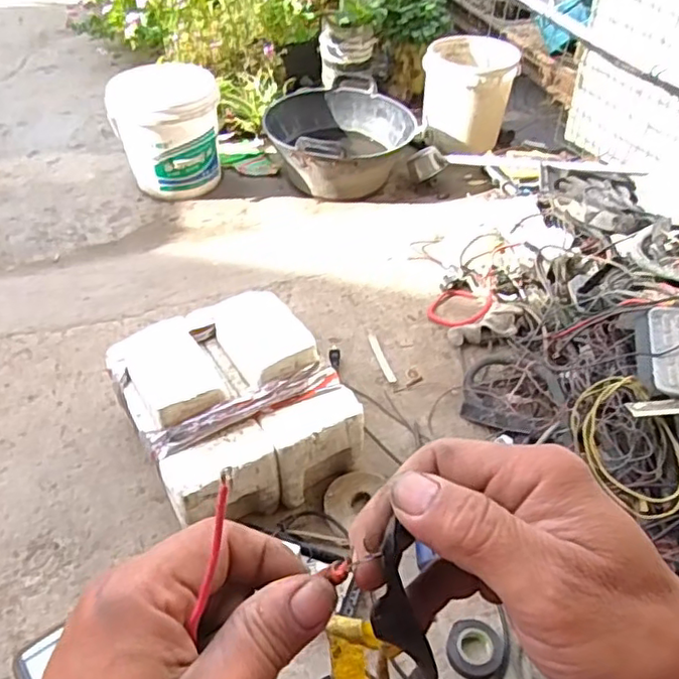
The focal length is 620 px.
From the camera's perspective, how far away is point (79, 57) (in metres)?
1.88

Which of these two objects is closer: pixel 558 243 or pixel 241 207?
pixel 558 243

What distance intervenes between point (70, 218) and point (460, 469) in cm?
136.5

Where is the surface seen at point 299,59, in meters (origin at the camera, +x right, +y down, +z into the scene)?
(-0.109, -0.768, 1.695)

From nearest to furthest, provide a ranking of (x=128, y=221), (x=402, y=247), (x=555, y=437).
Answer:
(x=555, y=437), (x=402, y=247), (x=128, y=221)

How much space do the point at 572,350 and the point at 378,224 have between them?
0.54m

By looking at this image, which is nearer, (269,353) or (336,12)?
(269,353)

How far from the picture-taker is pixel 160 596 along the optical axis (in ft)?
0.64

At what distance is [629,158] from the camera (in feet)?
4.31

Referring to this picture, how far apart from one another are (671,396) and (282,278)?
69.2cm

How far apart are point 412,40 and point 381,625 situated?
1.66 m

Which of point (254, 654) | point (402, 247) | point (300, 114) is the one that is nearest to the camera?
point (254, 654)

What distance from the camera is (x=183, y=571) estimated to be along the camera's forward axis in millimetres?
207

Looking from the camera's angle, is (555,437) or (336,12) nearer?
(555,437)

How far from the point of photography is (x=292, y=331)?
0.83 metres

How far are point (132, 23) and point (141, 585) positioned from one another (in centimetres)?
183.3

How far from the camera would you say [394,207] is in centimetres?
140.4

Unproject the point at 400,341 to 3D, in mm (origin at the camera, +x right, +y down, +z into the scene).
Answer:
(105, 3, 1061)

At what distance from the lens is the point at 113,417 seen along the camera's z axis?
3.035ft

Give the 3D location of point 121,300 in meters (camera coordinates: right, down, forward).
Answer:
(-0.399, -0.071, 1.129)

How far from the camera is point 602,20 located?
1273 mm

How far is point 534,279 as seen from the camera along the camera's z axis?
110.1 centimetres

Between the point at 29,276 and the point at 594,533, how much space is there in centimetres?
123.7
